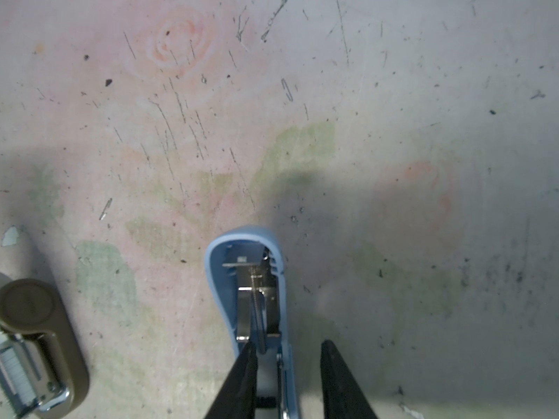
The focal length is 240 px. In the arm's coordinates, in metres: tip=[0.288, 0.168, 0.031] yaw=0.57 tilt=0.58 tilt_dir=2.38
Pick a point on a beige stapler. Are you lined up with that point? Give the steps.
Beige stapler: pixel (6, 317)
Going straight down, the gripper lands at: (283, 351)
Gap right in the picture ≈ -0.126 m
Gap up in the picture ≈ 0.012 m
Picture right, in the arm's axes = (cos(yaw), sin(yaw)) = (cos(0.57), sin(0.57)) = (0.842, 0.540)
Picture up, in the arm's axes = (-sin(yaw), cos(yaw)) = (-0.540, 0.842)
Move = gap right × picture right + gap up × picture up = -0.126 × (0.842, 0.540) + 0.012 × (-0.540, 0.842) = (-0.113, -0.058) m
New position = tip + move = (0.288, 0.168) + (-0.113, -0.058) = (0.175, 0.110) m
Distance to move = √((-0.113)² + (-0.058)²) = 0.127 m
Lined up (within 0.02 m)? 0.127 ≥ 0.02, so no
